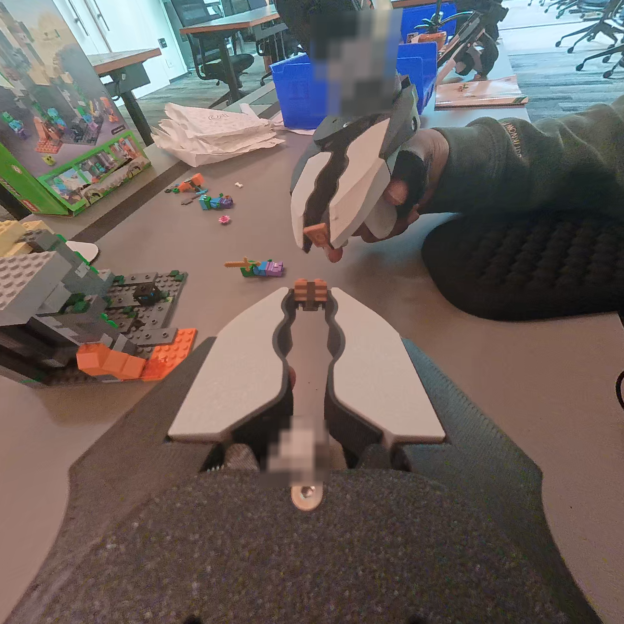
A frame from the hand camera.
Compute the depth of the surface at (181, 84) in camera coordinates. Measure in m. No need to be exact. 4.4
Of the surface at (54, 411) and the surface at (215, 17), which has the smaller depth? surface at (54, 411)
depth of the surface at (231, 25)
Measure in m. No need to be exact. 2.3
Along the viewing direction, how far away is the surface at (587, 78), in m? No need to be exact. 2.5
